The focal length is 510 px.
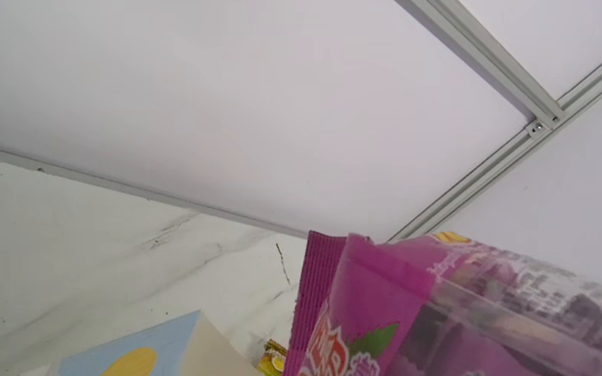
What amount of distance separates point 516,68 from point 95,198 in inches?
22.80

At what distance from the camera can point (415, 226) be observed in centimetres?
99.8

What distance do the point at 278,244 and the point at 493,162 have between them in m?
0.42

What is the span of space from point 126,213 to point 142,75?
0.16 m

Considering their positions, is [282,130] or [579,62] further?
[579,62]

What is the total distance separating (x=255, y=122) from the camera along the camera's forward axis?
2.199ft

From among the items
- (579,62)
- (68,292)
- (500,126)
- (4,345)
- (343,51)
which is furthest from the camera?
(500,126)

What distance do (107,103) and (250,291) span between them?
0.928 feet

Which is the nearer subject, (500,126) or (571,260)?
(571,260)

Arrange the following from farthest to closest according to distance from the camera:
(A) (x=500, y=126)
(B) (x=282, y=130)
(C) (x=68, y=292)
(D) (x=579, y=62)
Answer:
(A) (x=500, y=126)
(D) (x=579, y=62)
(B) (x=282, y=130)
(C) (x=68, y=292)

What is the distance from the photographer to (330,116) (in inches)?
27.82

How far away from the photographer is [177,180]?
0.70 m

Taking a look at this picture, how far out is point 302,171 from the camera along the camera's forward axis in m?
0.77

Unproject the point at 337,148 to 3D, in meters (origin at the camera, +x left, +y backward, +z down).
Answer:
(-0.054, -0.761, -0.051)

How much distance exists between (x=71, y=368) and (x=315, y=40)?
48.1 centimetres

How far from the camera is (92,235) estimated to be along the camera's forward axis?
566 mm

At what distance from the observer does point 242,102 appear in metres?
0.64

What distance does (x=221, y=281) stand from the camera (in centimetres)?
65.9

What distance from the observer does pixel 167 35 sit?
1.780 ft

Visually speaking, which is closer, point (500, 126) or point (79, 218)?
point (79, 218)

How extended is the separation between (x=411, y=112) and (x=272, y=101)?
0.22 metres

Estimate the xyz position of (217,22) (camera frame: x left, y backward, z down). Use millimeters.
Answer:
(87, -551, -159)

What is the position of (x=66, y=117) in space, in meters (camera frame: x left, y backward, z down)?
(0.258, -0.576, -0.070)
